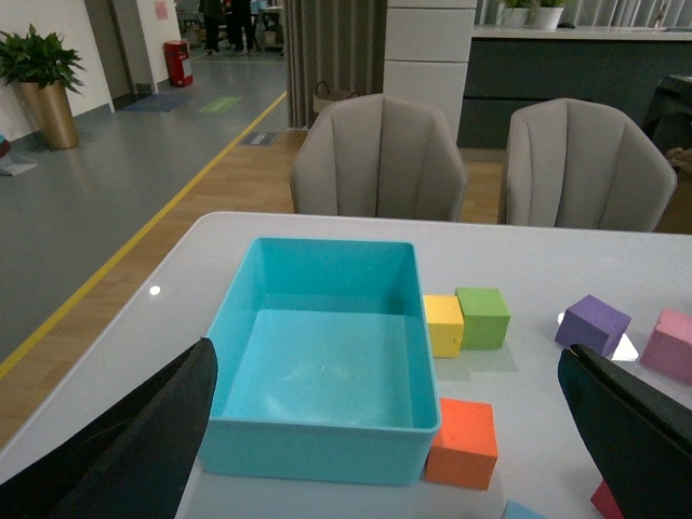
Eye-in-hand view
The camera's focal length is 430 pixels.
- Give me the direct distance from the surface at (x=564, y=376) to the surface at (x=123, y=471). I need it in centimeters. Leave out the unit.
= 9.1
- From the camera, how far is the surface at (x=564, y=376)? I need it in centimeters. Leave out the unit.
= 9.9
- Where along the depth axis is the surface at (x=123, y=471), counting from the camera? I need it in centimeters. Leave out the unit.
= 6.6
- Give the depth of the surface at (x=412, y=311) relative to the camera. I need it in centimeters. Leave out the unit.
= 56.5
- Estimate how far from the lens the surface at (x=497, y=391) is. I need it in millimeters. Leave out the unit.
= 524
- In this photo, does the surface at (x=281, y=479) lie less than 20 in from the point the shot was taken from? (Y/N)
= Y
